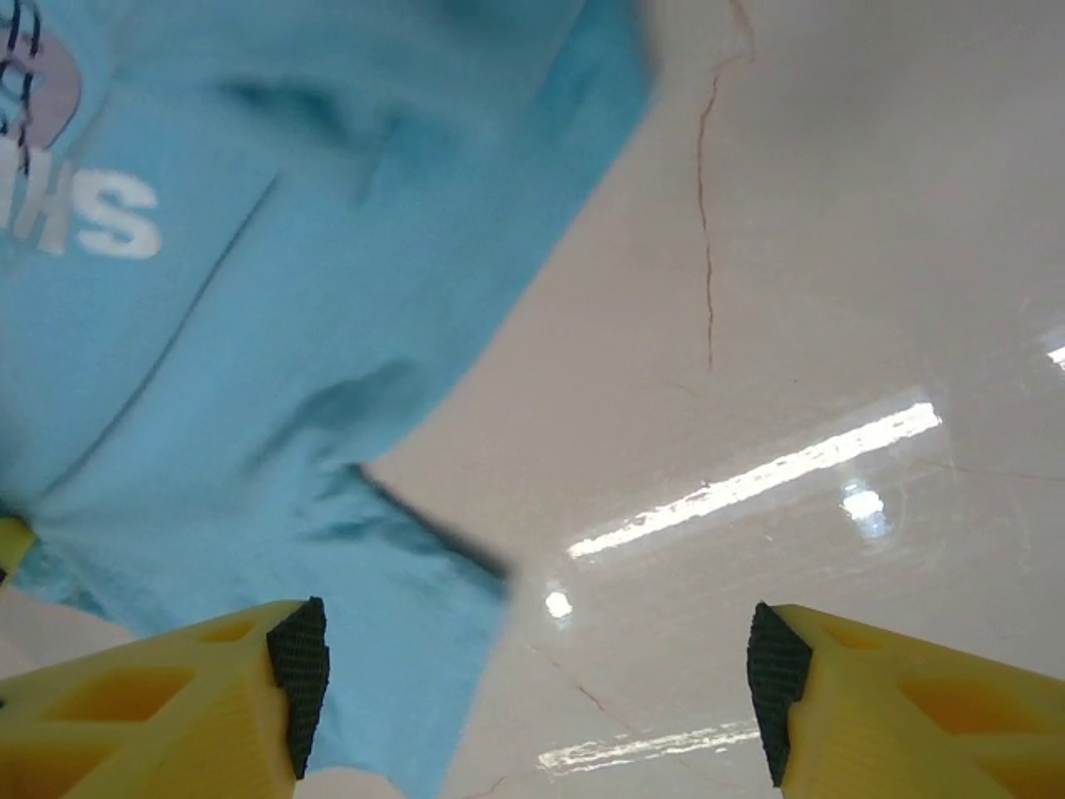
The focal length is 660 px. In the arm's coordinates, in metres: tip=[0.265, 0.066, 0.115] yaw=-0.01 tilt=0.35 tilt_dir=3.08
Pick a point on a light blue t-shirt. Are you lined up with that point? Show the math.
Light blue t-shirt: at (250, 333)
Where the gripper would land: (665, 369)
Offset right in the picture ≈ -0.145 m
Offset up in the picture ≈ -0.007 m, after correcting for the viewing angle (in raw pixels, the point is above the landing spot)
Picture right, in the arm's axes = (cos(yaw), sin(yaw)) = (cos(-0.01), sin(-0.01)) = (1.000, -0.010)
Picture up, in the arm's axes = (-sin(yaw), cos(yaw)) = (0.010, 1.000)
Move = offset right * picture right + offset up * picture up = -0.145 * (1.000, -0.010) + (-0.007) * (0.010, 1.000) = (-0.145, -0.006) m
Target = tip + move = (0.265, 0.066) + (-0.145, -0.006) = (0.120, 0.060) m
Distance to move = sqrt((-0.145)^2 + (-0.006)^2) = 0.145 m
Lined up (within 0.02 m)? 0.145 >= 0.02, so no
